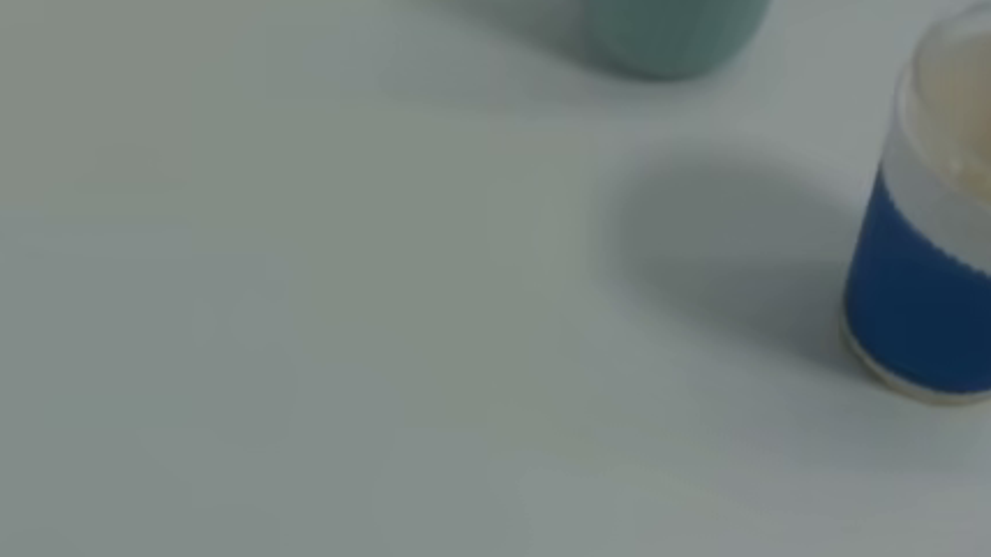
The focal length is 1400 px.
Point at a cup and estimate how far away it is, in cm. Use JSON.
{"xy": [969, 206], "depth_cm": 32.6}
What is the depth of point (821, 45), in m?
0.472
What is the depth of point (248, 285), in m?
0.404
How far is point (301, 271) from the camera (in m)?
0.408
